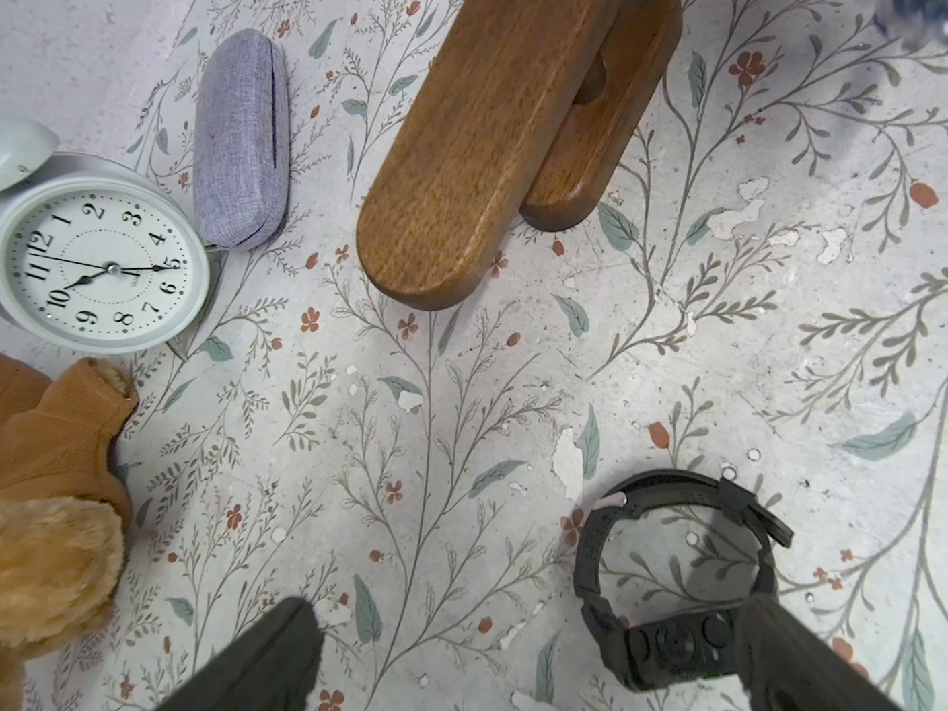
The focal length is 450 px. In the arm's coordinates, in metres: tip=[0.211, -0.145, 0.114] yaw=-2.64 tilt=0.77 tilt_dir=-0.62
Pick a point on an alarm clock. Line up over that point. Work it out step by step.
Alarm clock: pixel (78, 253)
Where the gripper would land: (637, 544)
Offset right in the image ≈ -0.294 m
Offset up in the image ≈ 0.143 m
Image right, in the arm's axes = (cos(yaw), sin(yaw)) = (cos(-2.64), sin(-2.64)) = (-0.877, -0.481)
Image up, in the arm's axes = (-sin(yaw), cos(yaw)) = (0.481, -0.877)
Move = offset right × image right + offset up × image up = -0.294 × (-0.877, -0.481) + 0.143 × (0.481, -0.877) = (0.327, 0.016) m
New position = tip + move = (0.211, -0.145) + (0.327, 0.016) = (0.538, -0.129) m
Length of the move = √(0.327² + 0.016²) = 0.327 m
Lined up already (within 0.02 m)? 0.327 ≥ 0.02, so no
